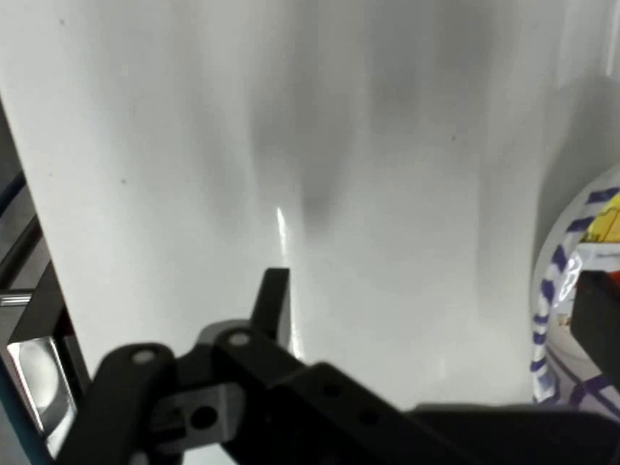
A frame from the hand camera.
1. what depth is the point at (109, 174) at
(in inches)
Approx. 6.6 inches.
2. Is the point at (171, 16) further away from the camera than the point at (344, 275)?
No.
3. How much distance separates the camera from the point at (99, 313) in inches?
Approx. 7.3 inches.
